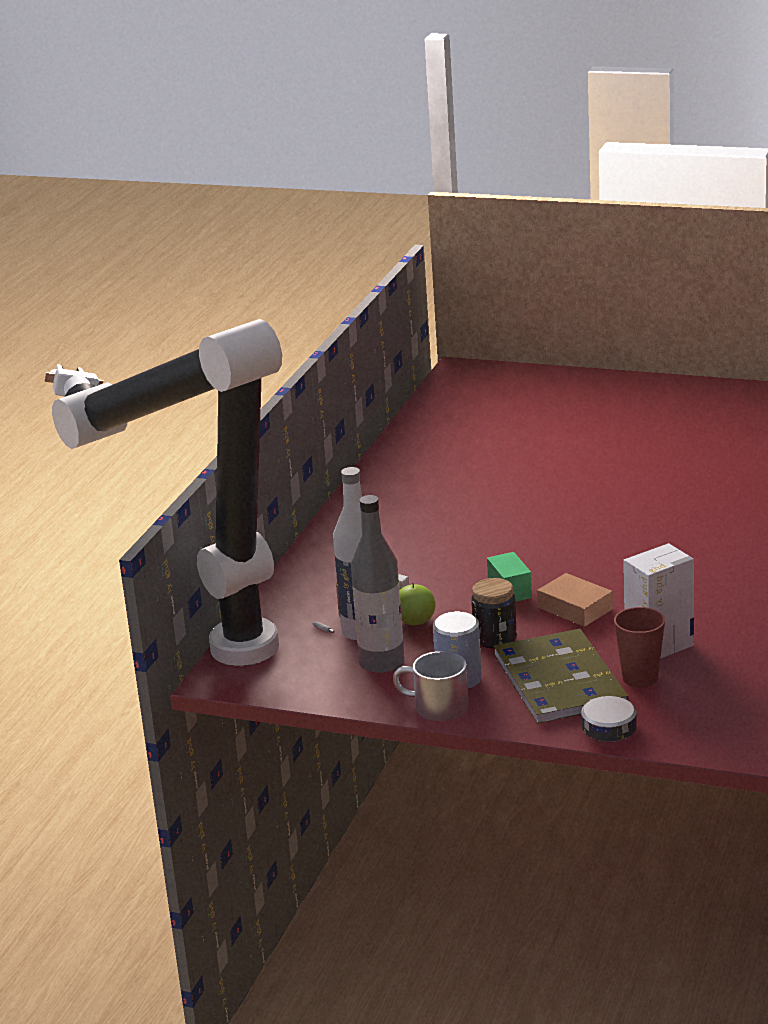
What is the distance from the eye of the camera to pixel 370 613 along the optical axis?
3349 millimetres

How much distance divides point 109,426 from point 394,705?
2.183ft

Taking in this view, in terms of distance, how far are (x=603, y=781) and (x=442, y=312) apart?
1.08 m

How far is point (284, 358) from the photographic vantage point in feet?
21.95

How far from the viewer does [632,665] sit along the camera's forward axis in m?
3.29

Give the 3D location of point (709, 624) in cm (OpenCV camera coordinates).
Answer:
(54.6, 18.9, 346.4)

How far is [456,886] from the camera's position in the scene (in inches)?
164.31

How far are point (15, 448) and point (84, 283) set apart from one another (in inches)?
54.45

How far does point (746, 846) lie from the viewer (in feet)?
13.87

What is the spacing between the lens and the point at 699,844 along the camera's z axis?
4243 millimetres

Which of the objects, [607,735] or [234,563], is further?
[234,563]

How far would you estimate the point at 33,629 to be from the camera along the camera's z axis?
17.138 ft

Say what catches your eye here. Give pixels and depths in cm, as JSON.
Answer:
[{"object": "mug", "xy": [437, 685], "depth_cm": 322.7}, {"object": "bottle", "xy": [376, 595], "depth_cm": 333.2}]

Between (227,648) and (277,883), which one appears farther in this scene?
(277,883)

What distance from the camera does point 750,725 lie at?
3.19 m

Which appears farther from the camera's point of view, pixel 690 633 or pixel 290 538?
pixel 290 538

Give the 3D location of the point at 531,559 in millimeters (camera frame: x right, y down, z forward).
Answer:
(265, 85, 3708)

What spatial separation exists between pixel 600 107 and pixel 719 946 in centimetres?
290.1
